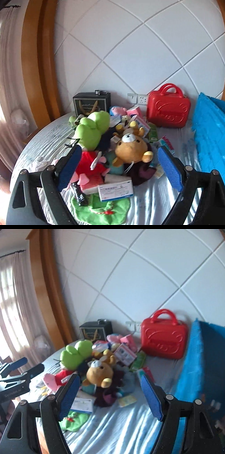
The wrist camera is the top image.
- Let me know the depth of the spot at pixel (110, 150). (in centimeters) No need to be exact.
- approximately 40 cm
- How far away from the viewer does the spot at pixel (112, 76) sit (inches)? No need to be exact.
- approximately 30 in
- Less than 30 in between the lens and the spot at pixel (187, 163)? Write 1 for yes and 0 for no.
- 1
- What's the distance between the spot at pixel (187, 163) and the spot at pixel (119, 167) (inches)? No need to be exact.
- approximately 14 in
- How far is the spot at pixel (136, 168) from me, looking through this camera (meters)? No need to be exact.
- approximately 0.35 m
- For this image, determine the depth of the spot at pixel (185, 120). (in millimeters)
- approximately 590 mm
